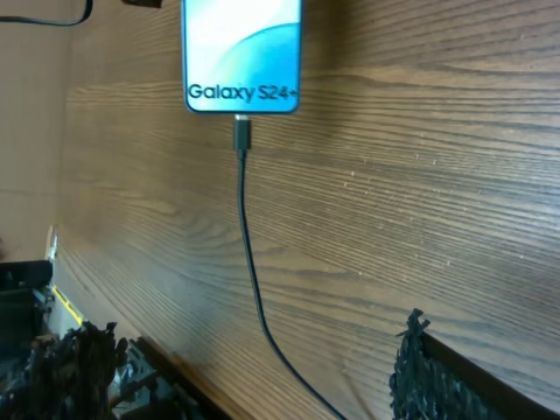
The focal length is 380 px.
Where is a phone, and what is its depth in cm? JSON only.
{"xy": [240, 33], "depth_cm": 24.2}
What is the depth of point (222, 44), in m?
0.243
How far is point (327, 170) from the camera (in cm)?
32.6
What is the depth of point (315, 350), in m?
0.334
